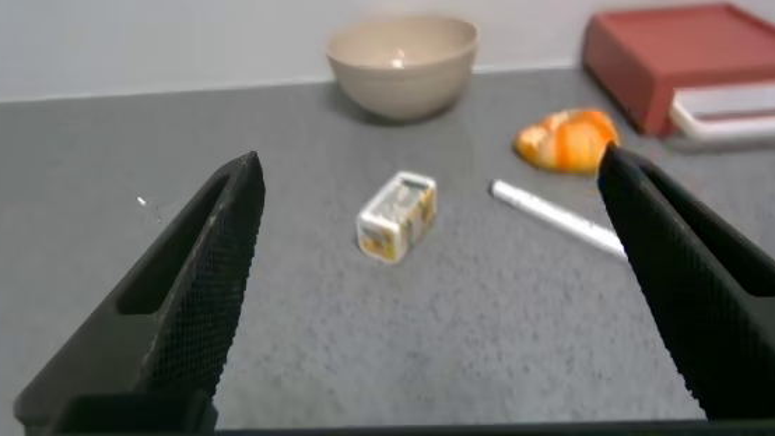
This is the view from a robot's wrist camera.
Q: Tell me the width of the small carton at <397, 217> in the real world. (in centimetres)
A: 5.4 cm
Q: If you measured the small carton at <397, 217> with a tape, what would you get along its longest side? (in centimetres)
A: 9.0 cm
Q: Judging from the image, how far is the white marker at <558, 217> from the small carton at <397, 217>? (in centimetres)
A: 14.8 cm
